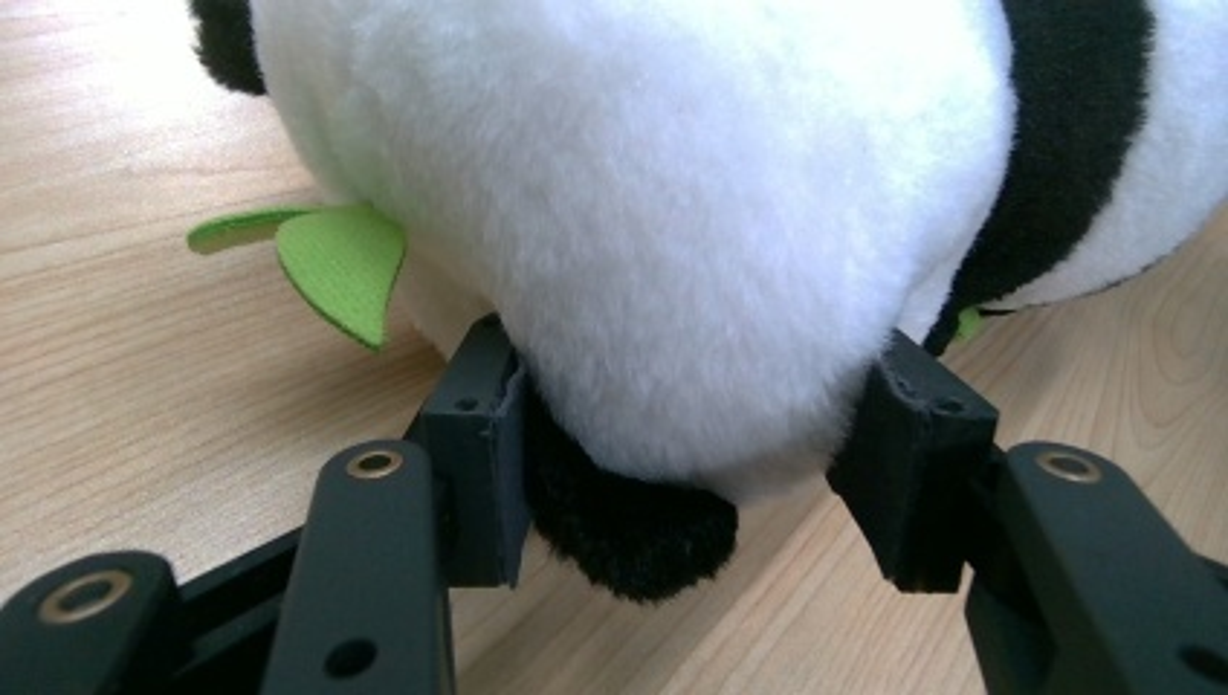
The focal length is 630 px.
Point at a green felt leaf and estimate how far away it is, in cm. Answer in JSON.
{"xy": [343, 241], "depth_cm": 9.0}
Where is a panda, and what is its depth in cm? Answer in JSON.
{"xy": [728, 183], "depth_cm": 7.3}
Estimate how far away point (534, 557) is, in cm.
12.7
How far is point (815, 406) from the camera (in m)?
0.081
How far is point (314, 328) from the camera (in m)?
0.140
